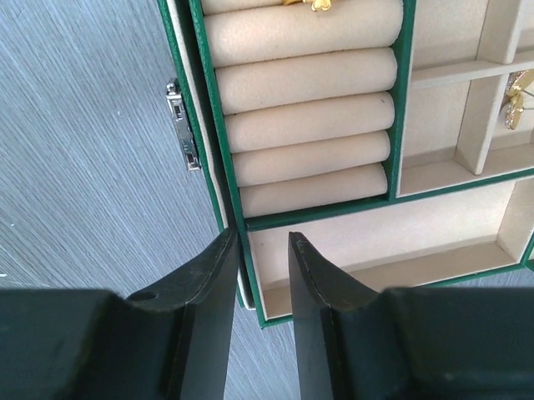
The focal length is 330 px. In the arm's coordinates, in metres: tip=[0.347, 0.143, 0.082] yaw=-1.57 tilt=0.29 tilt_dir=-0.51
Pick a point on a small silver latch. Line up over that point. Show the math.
Small silver latch: at (175, 100)
Going straight down, the gripper lands at: (260, 230)
Gap right in the picture: about -0.030 m
Gap up in the picture: about 0.062 m
Picture right, in the arm's axes = (cos(yaw), sin(yaw)) = (cos(-1.57), sin(-1.57)) = (0.001, -1.000)
Picture up, in the arm's axes = (-sin(yaw), cos(yaw)) = (1.000, 0.001)
Move = gap right * picture right + gap up * picture up = -0.030 * (0.001, -1.000) + 0.062 * (1.000, 0.001) = (0.062, 0.030) m
Target = tip + move = (0.347, 0.143) + (0.062, 0.030) = (0.409, 0.173) m
Distance to move = sqrt(0.062^2 + 0.030^2) = 0.069 m
Lined up before the move (within 0.02 m)? 0.069 >= 0.02, so no
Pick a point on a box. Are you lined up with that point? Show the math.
Box: at (351, 124)
Going straight down, the gripper lands at: (260, 230)
Gap right in the picture: about 0.033 m
Gap up in the picture: about 0.054 m
Picture right, in the arm's axes = (cos(yaw), sin(yaw)) = (cos(-1.57), sin(-1.57)) = (0.001, -1.000)
Picture up, in the arm's axes = (-sin(yaw), cos(yaw)) = (1.000, 0.001)
Move = gap right * picture right + gap up * picture up = 0.033 * (0.001, -1.000) + 0.054 * (1.000, 0.001) = (0.054, -0.033) m
Target = tip + move = (0.347, 0.143) + (0.054, -0.033) = (0.401, 0.110) m
Distance to move = sqrt(0.054^2 + (-0.033)^2) = 0.063 m
Lined up (within 0.02 m)? 0.063 >= 0.02, so no
